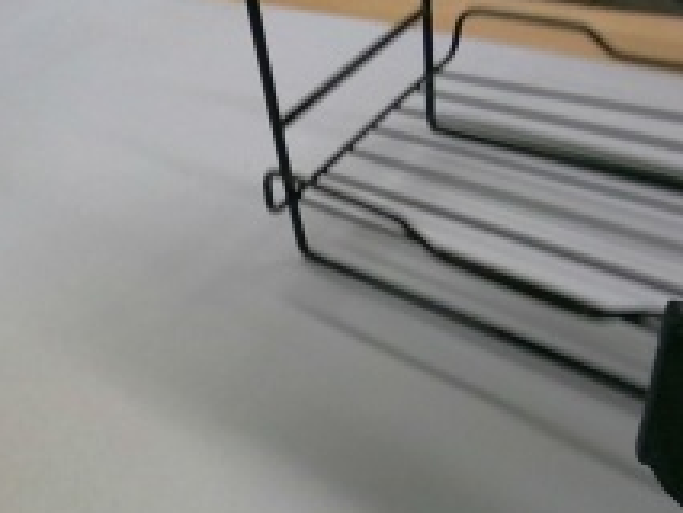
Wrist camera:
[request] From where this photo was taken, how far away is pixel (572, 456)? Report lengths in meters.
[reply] about 0.222 m
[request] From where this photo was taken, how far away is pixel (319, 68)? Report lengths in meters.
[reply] about 0.420 m
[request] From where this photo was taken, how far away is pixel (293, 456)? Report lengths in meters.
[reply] about 0.228 m
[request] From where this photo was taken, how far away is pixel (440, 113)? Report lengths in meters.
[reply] about 0.368 m
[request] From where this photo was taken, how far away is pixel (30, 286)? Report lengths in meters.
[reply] about 0.303 m
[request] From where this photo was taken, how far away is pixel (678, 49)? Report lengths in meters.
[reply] about 0.422 m
